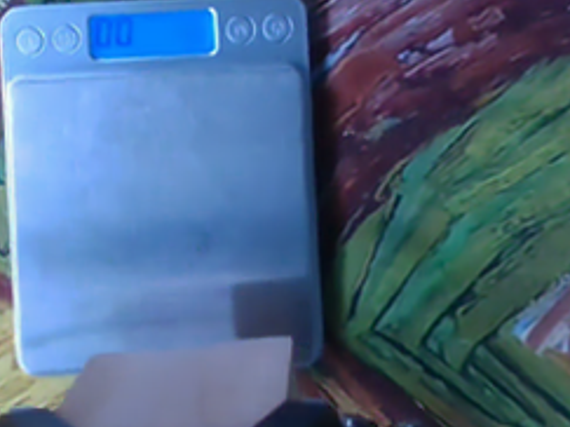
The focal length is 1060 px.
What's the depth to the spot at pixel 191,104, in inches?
13.4 inches
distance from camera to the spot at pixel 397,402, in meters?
0.363 meters
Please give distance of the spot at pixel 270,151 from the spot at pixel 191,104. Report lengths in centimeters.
3.0 centimeters
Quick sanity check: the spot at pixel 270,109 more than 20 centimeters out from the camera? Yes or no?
yes
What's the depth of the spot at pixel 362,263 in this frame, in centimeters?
35.9 centimeters
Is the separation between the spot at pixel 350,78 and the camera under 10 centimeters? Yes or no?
no
